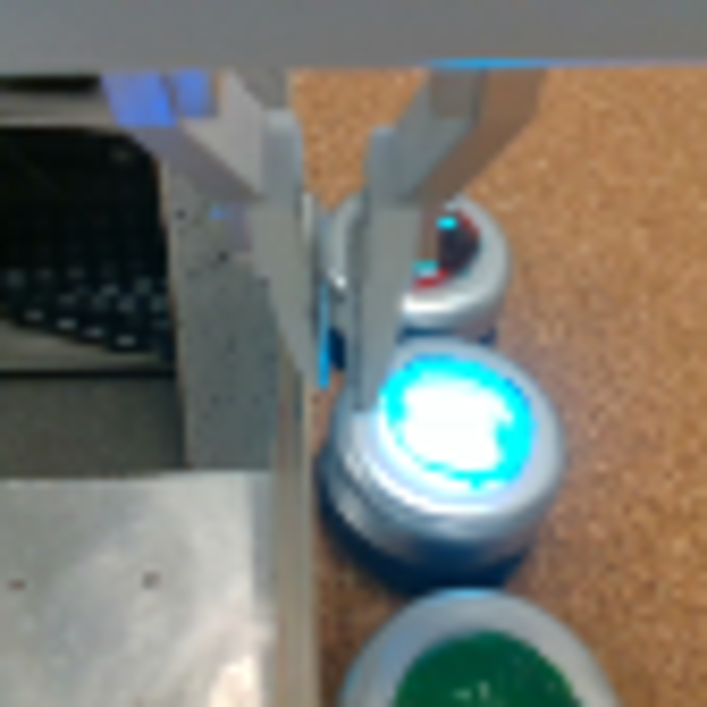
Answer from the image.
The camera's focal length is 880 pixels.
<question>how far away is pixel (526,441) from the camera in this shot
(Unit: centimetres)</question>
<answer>24.6 centimetres from the camera.</answer>
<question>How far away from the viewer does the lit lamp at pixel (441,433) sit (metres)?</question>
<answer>Close to 0.245 metres.</answer>
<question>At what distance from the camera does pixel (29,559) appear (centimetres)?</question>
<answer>23.7 centimetres, roughly.</answer>
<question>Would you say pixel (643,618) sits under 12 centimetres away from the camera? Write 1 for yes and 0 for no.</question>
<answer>0</answer>
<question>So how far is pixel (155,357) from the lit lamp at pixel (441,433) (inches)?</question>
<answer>I'd say 43.0 inches.</answer>
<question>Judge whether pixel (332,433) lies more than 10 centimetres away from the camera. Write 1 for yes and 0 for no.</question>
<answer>1</answer>
